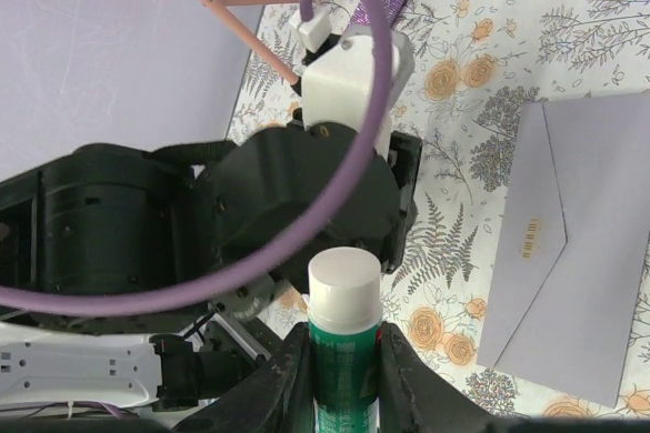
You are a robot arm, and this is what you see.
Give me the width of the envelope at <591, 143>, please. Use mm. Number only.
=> 108
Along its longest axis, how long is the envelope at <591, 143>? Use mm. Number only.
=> 218
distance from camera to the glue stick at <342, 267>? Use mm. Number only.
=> 117
